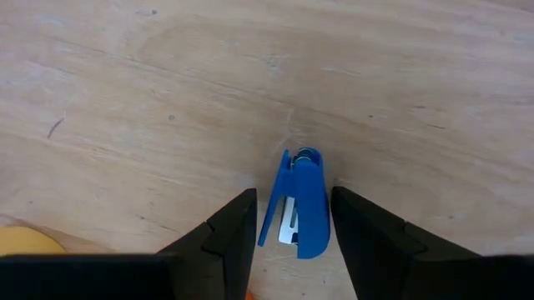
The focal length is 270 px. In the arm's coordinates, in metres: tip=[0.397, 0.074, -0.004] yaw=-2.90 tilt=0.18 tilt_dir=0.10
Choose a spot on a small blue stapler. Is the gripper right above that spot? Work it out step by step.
Small blue stapler: at (302, 207)
Where the gripper would land: (294, 196)
Gap right in the picture ≈ 0.004 m
Gap up in the picture ≈ 0.003 m
Picture right, in the arm's axes = (cos(yaw), sin(yaw)) = (cos(-2.90), sin(-2.90)) = (-0.971, -0.239)
Picture up, in the arm's axes = (-sin(yaw), cos(yaw)) = (0.239, -0.971)
Move = gap right × picture right + gap up × picture up = 0.004 × (-0.971, -0.239) + 0.003 × (0.239, -0.971) = (-0.003, -0.004) m
New position = tip + move = (0.397, 0.074) + (-0.003, -0.004) = (0.394, 0.070) m
Distance to move = √((-0.003)² + (-0.004)²) = 0.005 m
Lined up (within 0.02 m)? 0.005 < 0.02, so yes
